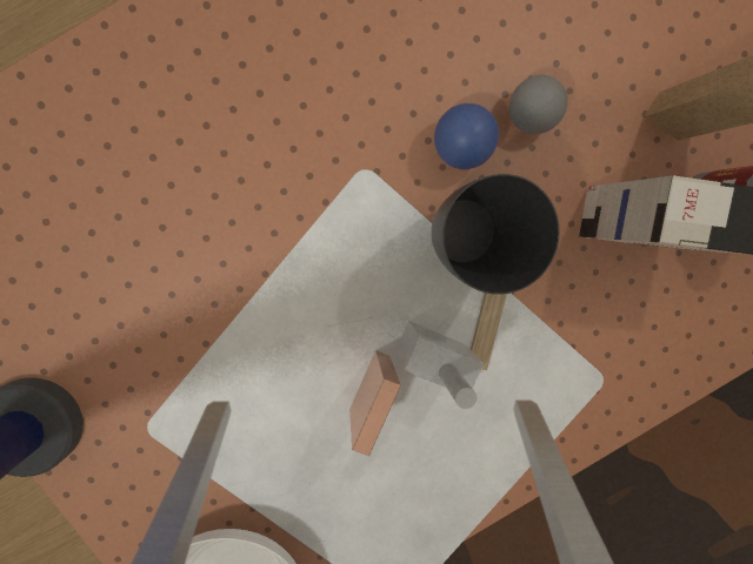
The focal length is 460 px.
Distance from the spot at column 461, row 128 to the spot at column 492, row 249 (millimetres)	118 mm
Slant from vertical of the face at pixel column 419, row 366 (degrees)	90 deg
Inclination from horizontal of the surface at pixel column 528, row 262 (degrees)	86 deg
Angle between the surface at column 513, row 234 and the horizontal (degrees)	80 deg
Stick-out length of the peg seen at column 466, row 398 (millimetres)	58 mm
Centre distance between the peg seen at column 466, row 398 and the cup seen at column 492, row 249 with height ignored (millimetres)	124 mm
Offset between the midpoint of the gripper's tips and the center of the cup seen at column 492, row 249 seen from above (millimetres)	117 mm
